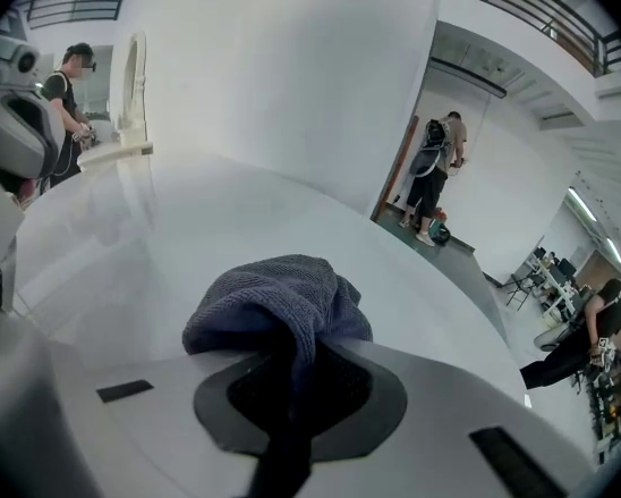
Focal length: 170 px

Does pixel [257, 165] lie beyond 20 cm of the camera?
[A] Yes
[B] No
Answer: [A] Yes
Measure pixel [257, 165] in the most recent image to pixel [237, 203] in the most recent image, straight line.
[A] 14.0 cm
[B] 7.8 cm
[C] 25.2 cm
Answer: [C] 25.2 cm
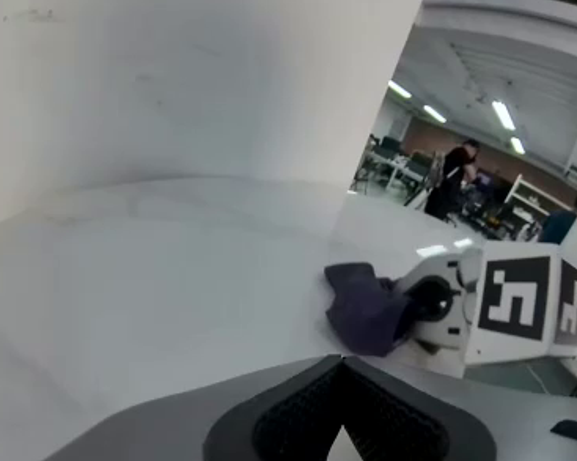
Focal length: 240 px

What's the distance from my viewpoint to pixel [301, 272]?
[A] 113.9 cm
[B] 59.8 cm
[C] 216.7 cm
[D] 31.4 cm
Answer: [D] 31.4 cm
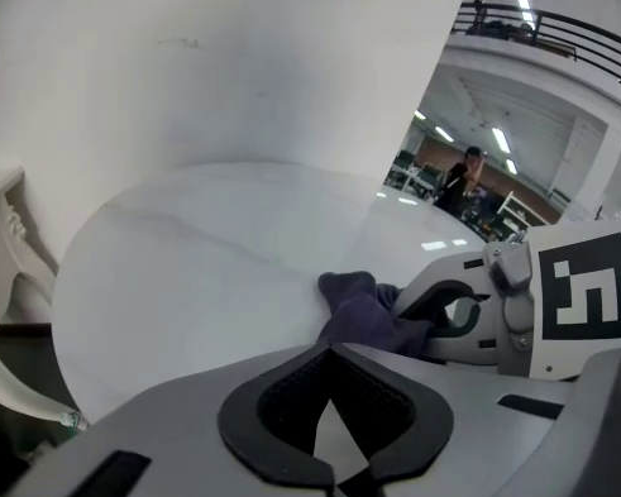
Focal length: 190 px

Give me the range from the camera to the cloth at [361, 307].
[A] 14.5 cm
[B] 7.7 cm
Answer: [A] 14.5 cm
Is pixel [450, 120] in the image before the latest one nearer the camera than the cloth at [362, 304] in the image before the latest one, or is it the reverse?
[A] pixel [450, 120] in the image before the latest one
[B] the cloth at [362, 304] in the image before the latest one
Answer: [B] the cloth at [362, 304] in the image before the latest one
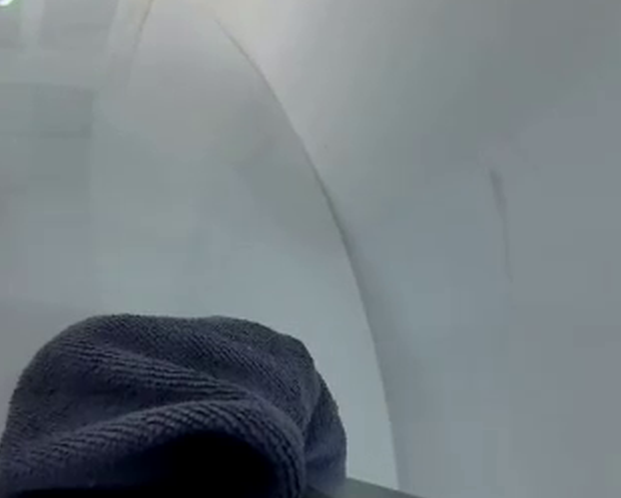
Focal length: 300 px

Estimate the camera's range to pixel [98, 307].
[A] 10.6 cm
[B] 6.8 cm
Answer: [A] 10.6 cm
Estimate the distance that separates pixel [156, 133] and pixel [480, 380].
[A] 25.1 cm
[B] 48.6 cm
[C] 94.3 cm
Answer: [A] 25.1 cm
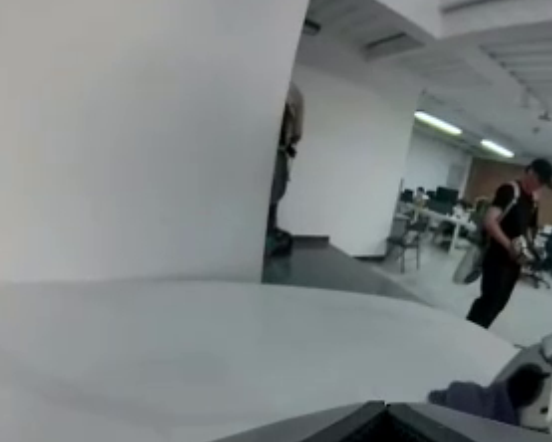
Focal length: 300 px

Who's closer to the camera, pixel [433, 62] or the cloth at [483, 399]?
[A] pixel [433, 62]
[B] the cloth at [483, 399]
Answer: [B] the cloth at [483, 399]
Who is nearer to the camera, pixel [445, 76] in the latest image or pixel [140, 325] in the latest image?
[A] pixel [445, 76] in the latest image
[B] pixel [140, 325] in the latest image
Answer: [B] pixel [140, 325] in the latest image
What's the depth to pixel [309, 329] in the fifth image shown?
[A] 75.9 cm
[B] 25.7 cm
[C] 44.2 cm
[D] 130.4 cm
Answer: [C] 44.2 cm
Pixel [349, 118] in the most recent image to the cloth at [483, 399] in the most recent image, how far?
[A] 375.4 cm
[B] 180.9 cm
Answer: [A] 375.4 cm
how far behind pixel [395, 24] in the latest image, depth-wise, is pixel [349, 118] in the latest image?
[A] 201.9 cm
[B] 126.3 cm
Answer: [B] 126.3 cm
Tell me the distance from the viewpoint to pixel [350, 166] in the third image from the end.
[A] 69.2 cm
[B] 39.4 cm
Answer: [A] 69.2 cm
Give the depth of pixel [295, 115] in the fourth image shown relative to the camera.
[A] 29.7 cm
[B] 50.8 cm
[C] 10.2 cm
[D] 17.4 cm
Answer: [A] 29.7 cm
